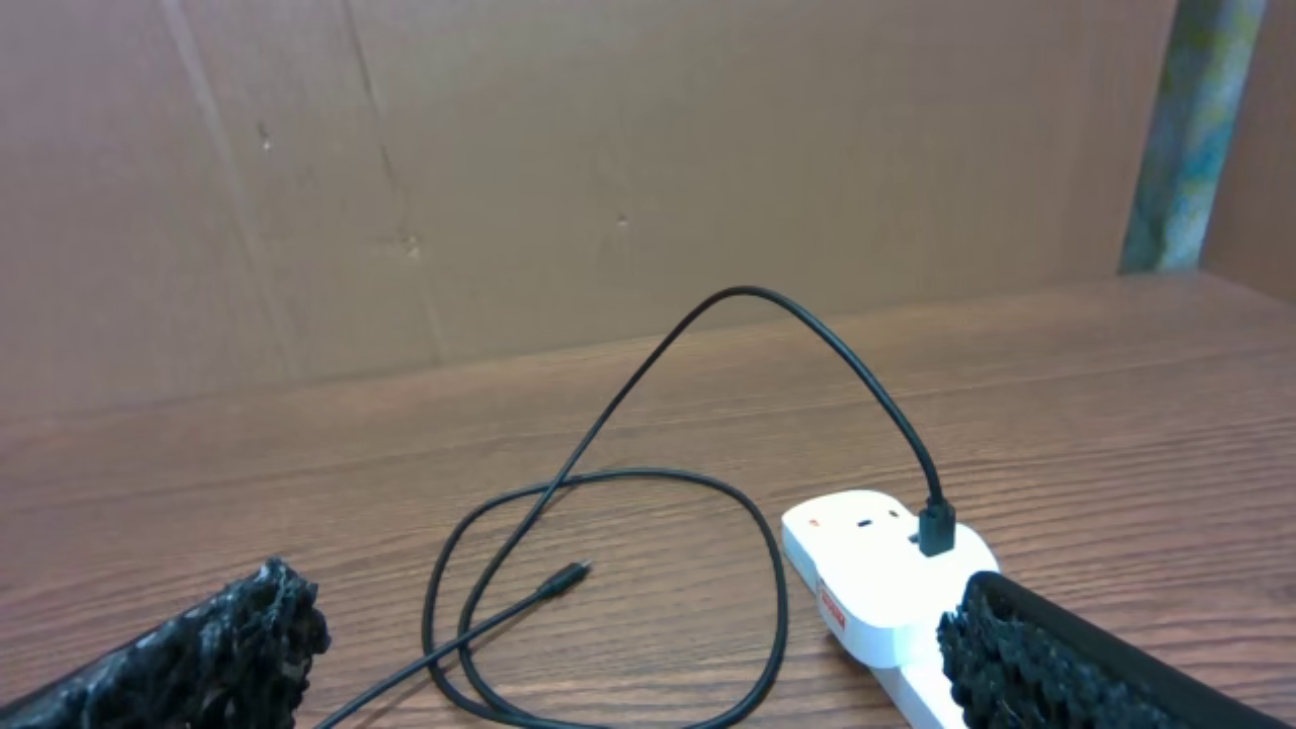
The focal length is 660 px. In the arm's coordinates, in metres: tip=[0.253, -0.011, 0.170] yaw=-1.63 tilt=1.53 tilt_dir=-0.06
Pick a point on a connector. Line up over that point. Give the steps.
Connector: pixel (938, 515)
Where the gripper would land: below the image
Offset right in the image ~ 0.103 m
Offset up in the image ~ 0.133 m
Image right, in the arm's axes = (cos(yaw), sin(yaw)) = (cos(-1.63), sin(-1.63)) = (-0.059, -0.998)
Image up, in the arm's axes = (-sin(yaw), cos(yaw)) = (0.998, -0.059)
Move = offset right * image right + offset up * image up = 0.103 * (-0.059, -0.998) + 0.133 * (0.998, -0.059) = (0.127, -0.111) m
Goal = tip + move = (0.253, -0.011) + (0.127, -0.111) = (0.380, -0.122) m
Distance to move = sqrt(0.127**2 + (-0.111)**2) = 0.169 m
Lined up to begin with (within 0.02 m)? 0.169 >= 0.02, so no
